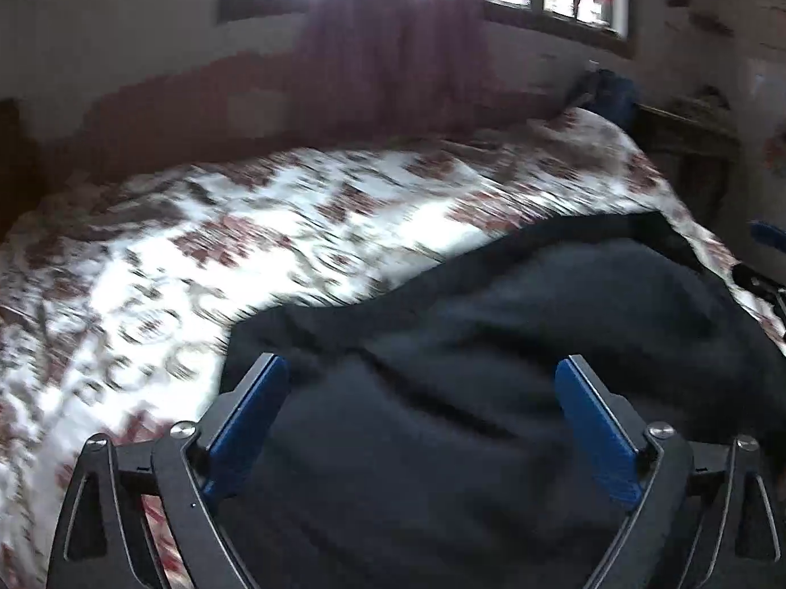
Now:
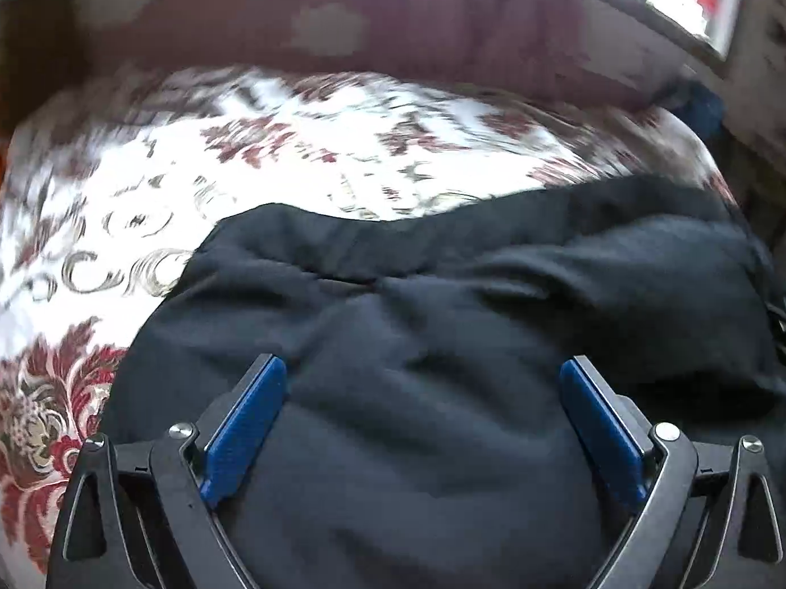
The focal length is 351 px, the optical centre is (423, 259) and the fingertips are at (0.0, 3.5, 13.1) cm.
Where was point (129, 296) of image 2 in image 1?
[170, 384]
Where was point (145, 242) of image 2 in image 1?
[167, 343]
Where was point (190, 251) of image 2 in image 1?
[208, 345]
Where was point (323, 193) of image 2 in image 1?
[288, 274]
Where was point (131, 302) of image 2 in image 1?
[171, 387]
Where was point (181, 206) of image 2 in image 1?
[183, 310]
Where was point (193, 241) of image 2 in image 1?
[204, 336]
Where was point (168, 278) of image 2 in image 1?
[195, 365]
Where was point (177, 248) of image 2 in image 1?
[192, 341]
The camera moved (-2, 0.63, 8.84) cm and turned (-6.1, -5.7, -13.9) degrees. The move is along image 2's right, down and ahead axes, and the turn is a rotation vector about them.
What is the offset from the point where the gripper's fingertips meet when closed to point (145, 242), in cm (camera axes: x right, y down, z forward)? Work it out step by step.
Match in image 1: (167, 343)
Lens distortion: too large to triangulate
Depth ≈ 20.9 cm
Right of the camera ≈ -21.6 cm
Down from the camera ≈ -1.3 cm
From the fingertips = (right, down, depth) − fingertips = (-21.6, -1.3, 20.9) − (0.0, 3.5, 13.1) = (-21.6, -4.8, 7.8) cm
Between the fingers? no
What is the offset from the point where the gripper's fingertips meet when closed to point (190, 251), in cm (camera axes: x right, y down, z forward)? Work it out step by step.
Match in image 1: (208, 345)
Lens distortion: too large to triangulate
Depth ≈ 22.0 cm
Right of the camera ≈ -17.3 cm
Down from the camera ≈ -0.6 cm
From the fingertips = (right, down, depth) − fingertips = (-17.3, -0.6, 22.0) − (0.0, 3.5, 13.1) = (-17.3, -4.1, 8.9) cm
Between the fingers? no
